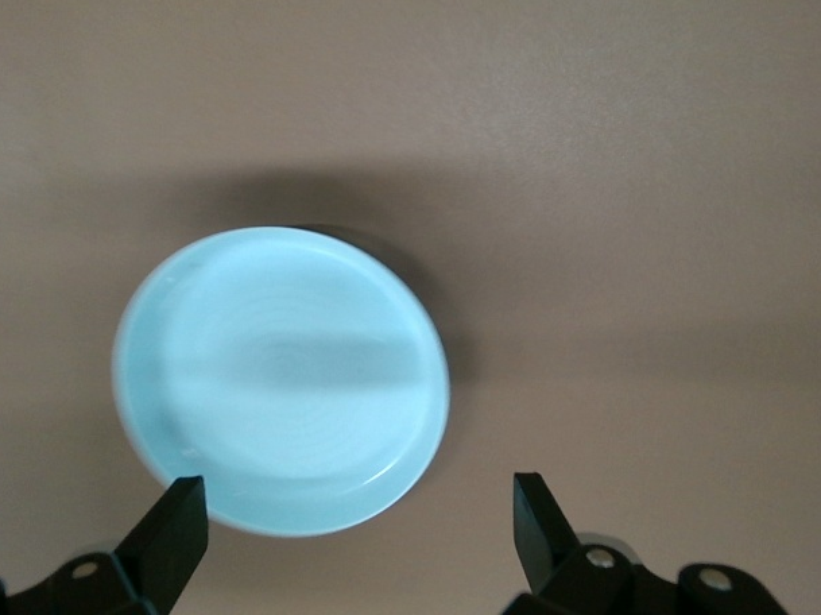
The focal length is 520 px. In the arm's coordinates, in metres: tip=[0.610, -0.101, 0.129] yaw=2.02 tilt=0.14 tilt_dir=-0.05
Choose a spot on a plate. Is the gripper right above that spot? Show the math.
Plate: pixel (281, 368)
Where the gripper would land: (386, 350)
Gap right in the picture ≈ -0.059 m
Gap up in the picture ≈ -0.012 m
Picture right, in the arm's axes = (cos(yaw), sin(yaw)) = (cos(2.02), sin(2.02)) = (-0.434, 0.901)
Picture up, in the arm's axes = (-sin(yaw), cos(yaw)) = (-0.901, -0.434)
Move = gap right × picture right + gap up × picture up = -0.059 × (-0.434, 0.901) + (-0.012) × (-0.901, -0.434) = (0.036, -0.048) m
New position = tip + move = (0.610, -0.101) + (0.036, -0.048) = (0.646, -0.149) m
Distance to move = √(0.036² + (-0.048)²) = 0.060 m
Lined up (within 0.02 m)? 0.060 ≥ 0.02, so no
